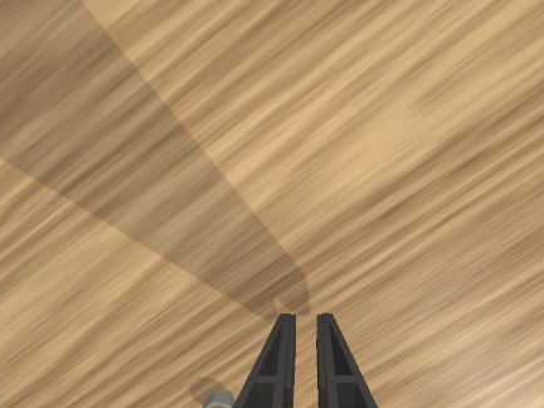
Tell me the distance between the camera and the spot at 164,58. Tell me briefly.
9 cm.
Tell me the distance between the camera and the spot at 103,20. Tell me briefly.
9 cm.
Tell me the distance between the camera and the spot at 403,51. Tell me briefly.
9 cm.
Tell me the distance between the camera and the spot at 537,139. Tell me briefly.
9 cm.
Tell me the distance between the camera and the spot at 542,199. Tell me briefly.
9 cm.
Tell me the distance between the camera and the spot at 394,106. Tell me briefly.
9 cm.
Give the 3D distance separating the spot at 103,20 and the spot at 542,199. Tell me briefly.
Best guess: 13 cm.
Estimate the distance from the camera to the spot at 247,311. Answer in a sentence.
It's roughly 10 cm from the lens.
